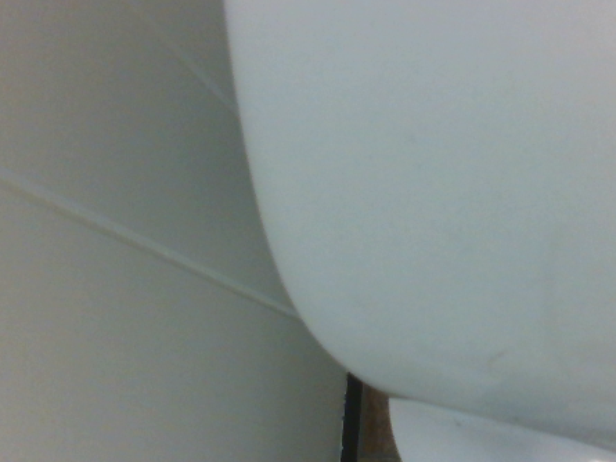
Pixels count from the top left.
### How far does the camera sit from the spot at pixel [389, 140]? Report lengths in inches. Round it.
5 inches

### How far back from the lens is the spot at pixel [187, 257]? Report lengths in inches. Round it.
18 inches

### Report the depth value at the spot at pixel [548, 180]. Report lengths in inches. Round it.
5 inches

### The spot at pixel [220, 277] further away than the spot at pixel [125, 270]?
yep

